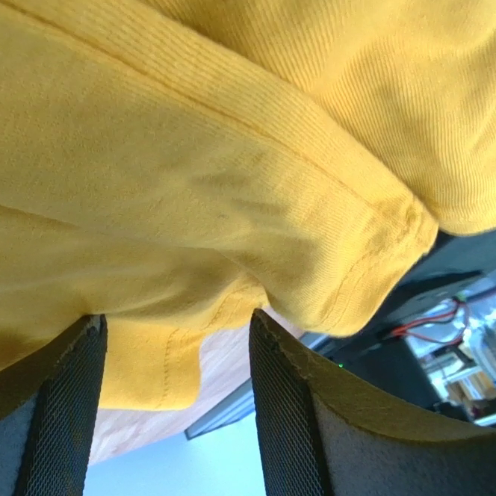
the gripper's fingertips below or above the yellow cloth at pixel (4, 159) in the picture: below
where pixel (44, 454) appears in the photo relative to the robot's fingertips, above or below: below
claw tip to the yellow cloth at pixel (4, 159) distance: 81 mm
